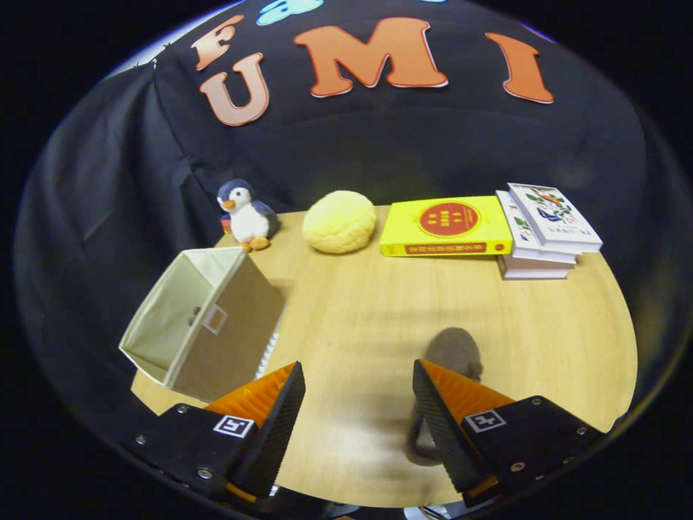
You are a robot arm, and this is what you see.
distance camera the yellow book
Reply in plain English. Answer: Roughly 45.7 cm from the viewpoint.
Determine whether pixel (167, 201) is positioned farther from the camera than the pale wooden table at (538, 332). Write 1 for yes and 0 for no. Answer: 1
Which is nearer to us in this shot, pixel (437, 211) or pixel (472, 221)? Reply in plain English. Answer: The nearer one is pixel (472, 221).
